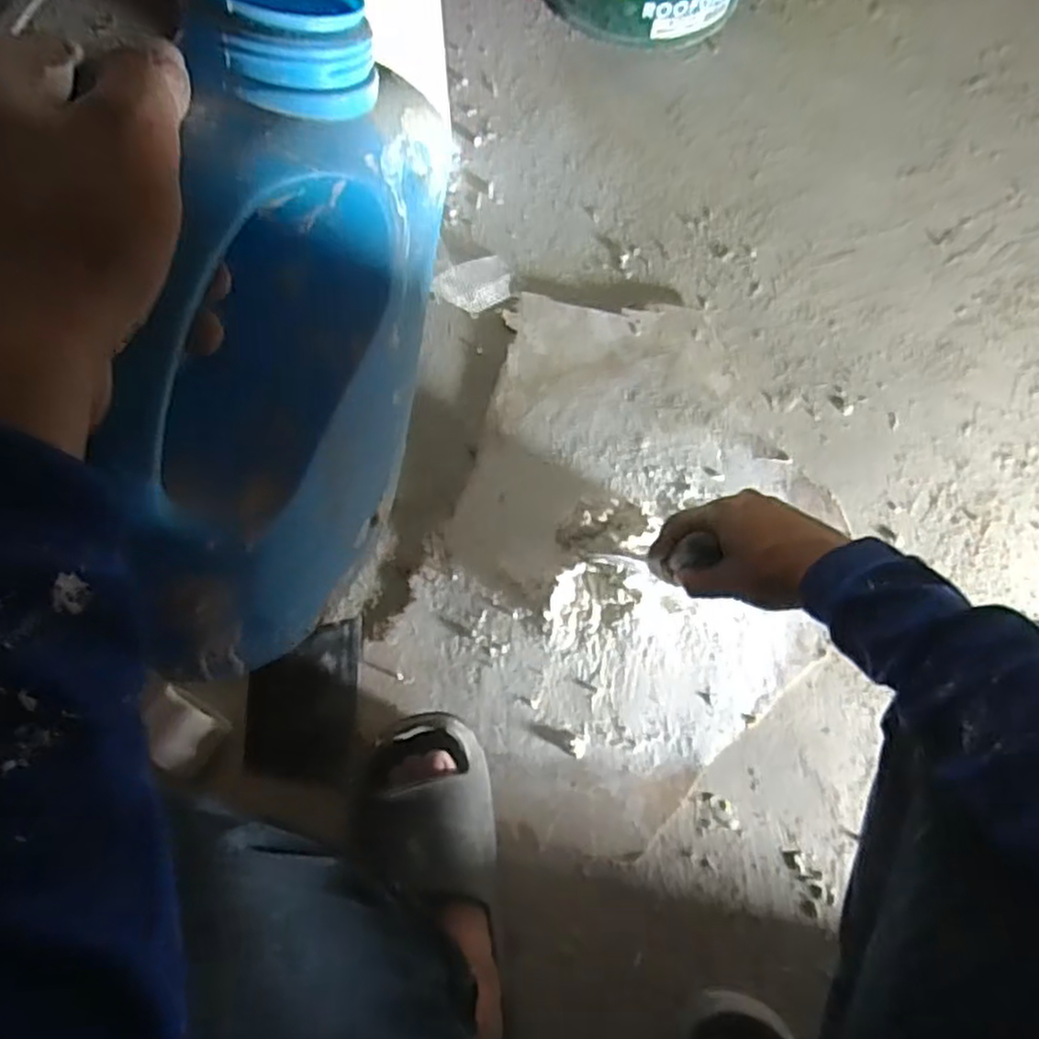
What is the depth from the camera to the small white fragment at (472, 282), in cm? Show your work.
Edge pixels: (432, 283), (511, 283)
Real size parallel to the image plane: about 8.2 cm
Size in the image = 511 - 432 = 79 px
Focal length: about 730 px
Depth = focal length * real size / size in the image = 730 * 8.2 / 79 = 75.8 cm
